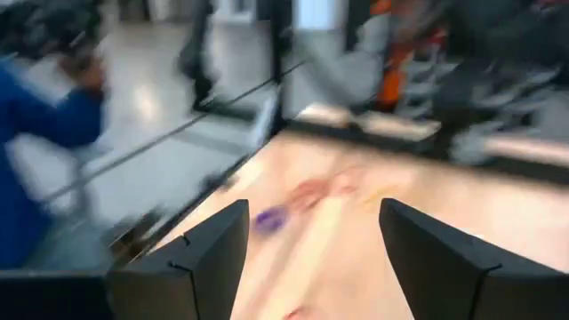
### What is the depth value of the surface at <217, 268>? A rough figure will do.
Looking through the camera, the surface at <217, 268> is about 7 centimeters away.

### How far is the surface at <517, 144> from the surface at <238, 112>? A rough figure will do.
Straight-line distance, the surface at <517, 144> to the surface at <238, 112>: 64 centimeters.

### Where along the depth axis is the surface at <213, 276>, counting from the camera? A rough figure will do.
The distance between the lens and the surface at <213, 276> is 7 centimeters.

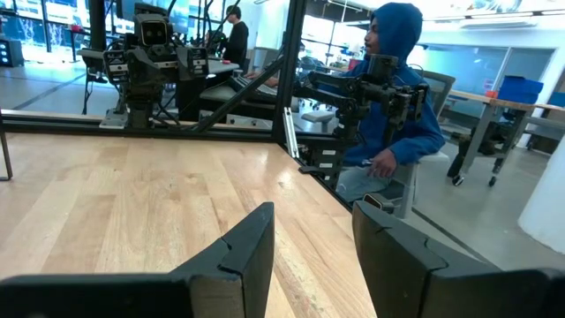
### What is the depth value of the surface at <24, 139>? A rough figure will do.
Looking through the camera, the surface at <24, 139> is about 57 centimeters away.

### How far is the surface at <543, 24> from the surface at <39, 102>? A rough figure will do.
Straight-line distance, the surface at <543, 24> to the surface at <39, 102>: 666 centimeters.

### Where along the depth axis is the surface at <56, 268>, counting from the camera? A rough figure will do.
The distance between the lens and the surface at <56, 268> is 30 centimeters.

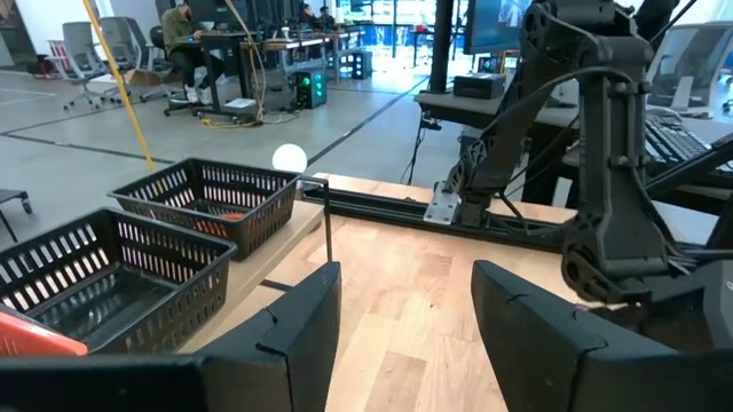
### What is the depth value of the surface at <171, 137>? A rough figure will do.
Looking through the camera, the surface at <171, 137> is about 383 centimeters away.

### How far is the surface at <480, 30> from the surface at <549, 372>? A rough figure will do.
Straight-line distance, the surface at <480, 30> to the surface at <549, 372>: 94 centimeters.

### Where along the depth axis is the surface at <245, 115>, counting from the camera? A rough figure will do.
The distance between the lens and the surface at <245, 115> is 440 centimeters.

